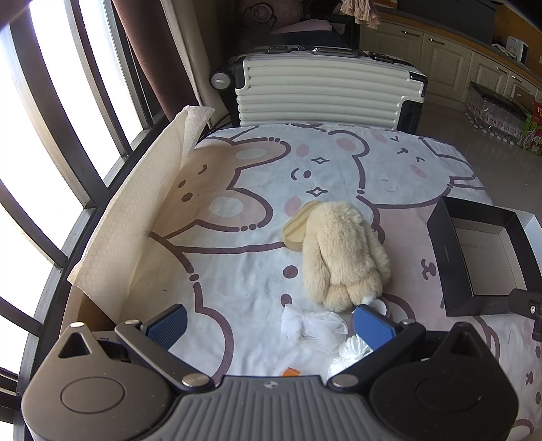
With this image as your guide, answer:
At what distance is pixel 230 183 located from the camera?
1.604 ft

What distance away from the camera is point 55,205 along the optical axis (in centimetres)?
33.8

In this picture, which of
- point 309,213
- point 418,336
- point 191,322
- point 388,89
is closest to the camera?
point 418,336

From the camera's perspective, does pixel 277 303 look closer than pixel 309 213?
Yes

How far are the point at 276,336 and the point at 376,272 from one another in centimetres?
14.8

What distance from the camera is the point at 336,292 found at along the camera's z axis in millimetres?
298

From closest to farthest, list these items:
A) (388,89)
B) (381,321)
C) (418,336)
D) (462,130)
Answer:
1. (418,336)
2. (381,321)
3. (388,89)
4. (462,130)

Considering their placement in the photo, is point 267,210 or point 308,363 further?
point 267,210

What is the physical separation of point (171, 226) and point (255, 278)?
0.659 feet

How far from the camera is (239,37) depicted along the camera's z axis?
611 millimetres

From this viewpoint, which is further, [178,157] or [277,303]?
[178,157]

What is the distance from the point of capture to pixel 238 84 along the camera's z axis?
1.697 ft

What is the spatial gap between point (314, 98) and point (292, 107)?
0.061 meters

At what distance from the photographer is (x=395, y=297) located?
32.2cm

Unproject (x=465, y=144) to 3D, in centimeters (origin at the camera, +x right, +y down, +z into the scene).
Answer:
(94.2, -50.5, 87.5)

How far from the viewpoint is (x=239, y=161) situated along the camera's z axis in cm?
52.9

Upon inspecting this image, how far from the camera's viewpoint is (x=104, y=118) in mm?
417

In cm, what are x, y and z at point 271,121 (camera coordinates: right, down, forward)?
(0.2, -33.2, 60.5)

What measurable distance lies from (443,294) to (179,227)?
1.494 ft

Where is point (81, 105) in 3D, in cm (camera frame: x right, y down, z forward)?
(-38.2, -29.0, 34.3)

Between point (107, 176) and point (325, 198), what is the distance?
18.44 inches

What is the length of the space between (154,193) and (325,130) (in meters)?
0.422

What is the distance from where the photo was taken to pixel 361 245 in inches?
11.74
